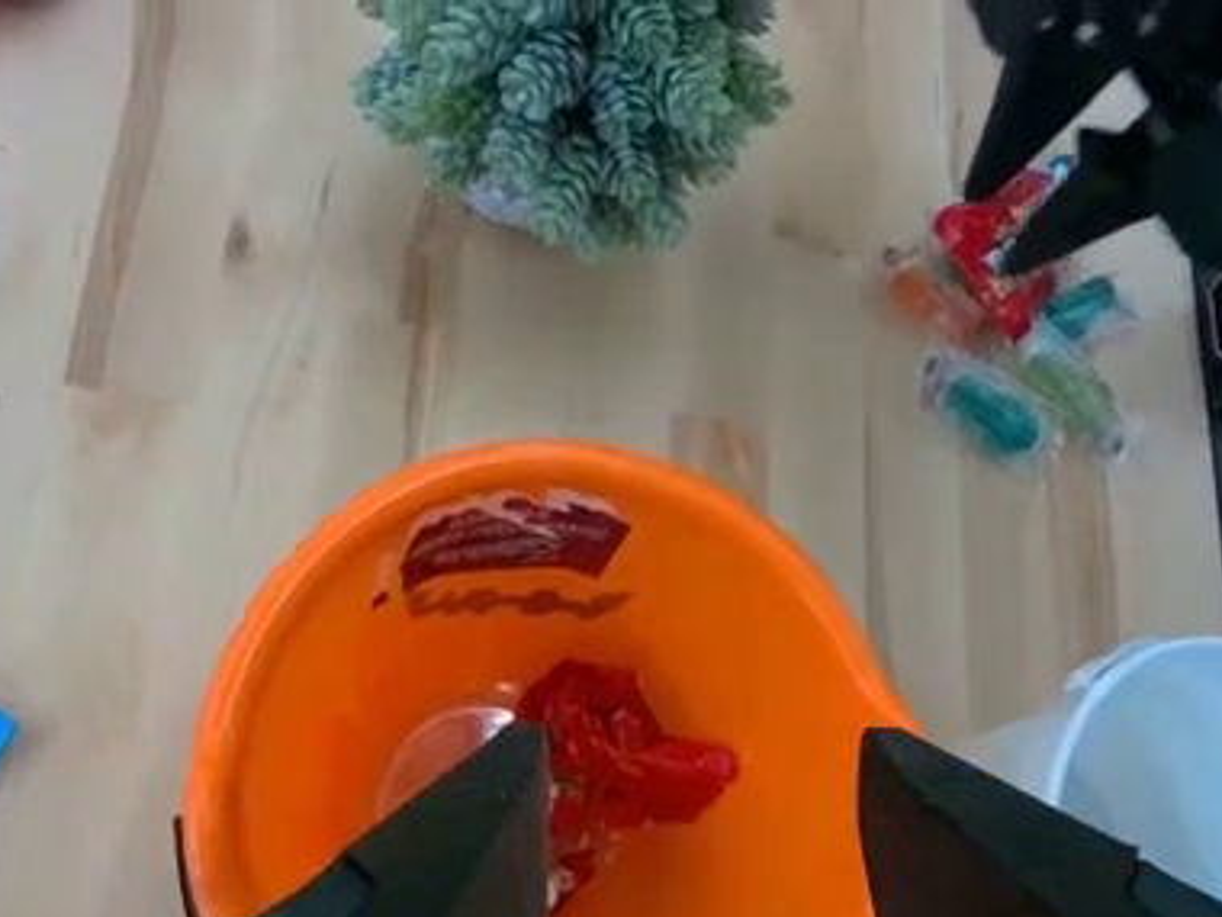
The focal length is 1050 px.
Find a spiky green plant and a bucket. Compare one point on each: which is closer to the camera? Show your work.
Spiky green plant: at (580, 107), depth ~ 32.2 cm
Bucket: at (522, 558), depth ~ 29.2 cm
Comparison: 29.2 < 32.2
Answer: bucket
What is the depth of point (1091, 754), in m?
0.407
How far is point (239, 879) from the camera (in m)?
0.216
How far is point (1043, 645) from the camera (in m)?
0.443
